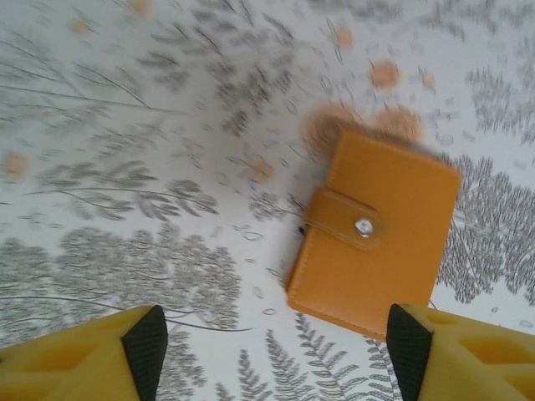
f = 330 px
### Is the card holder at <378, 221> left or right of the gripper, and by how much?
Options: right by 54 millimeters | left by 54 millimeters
right by 54 millimeters

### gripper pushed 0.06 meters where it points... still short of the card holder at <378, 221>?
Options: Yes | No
Yes

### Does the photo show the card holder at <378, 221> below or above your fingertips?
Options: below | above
above

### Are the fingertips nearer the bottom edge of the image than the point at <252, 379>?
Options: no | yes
no

